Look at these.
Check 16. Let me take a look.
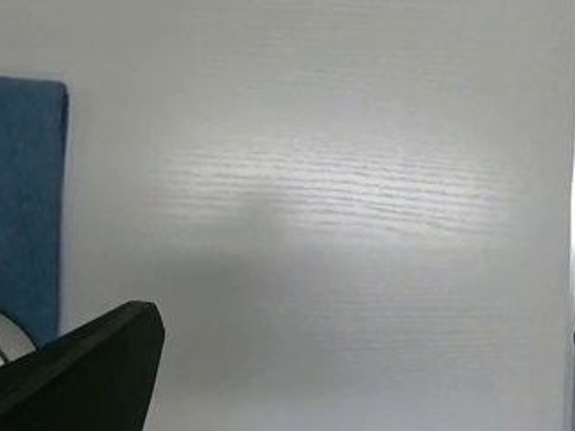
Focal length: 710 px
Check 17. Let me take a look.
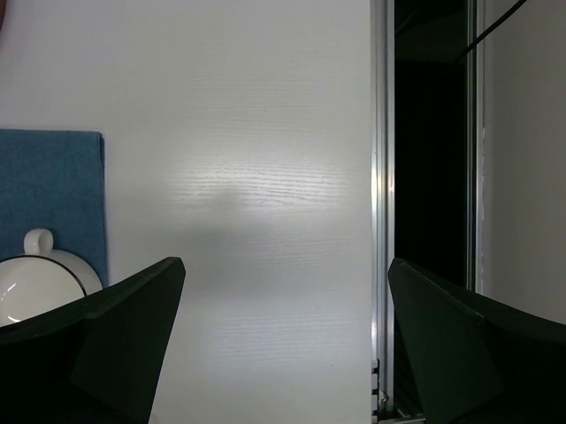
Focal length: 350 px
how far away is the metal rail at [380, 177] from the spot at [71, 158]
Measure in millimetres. roughly 354 millimetres
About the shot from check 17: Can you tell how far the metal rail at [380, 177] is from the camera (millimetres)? roughly 444 millimetres
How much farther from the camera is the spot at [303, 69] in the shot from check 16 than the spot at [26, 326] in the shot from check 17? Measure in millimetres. 340 millimetres
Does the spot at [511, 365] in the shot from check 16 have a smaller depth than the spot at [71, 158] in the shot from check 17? no
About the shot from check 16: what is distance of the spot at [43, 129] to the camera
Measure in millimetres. roughly 409 millimetres
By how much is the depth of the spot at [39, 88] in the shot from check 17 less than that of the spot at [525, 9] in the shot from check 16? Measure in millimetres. 67 millimetres
